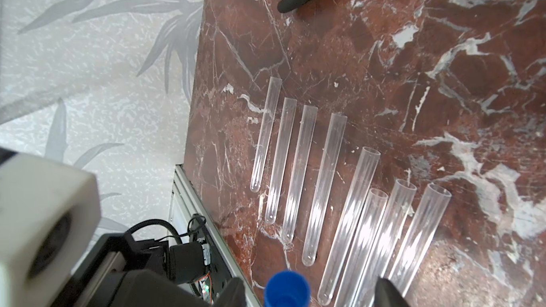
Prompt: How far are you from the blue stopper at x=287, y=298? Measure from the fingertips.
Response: 0.3 inches.

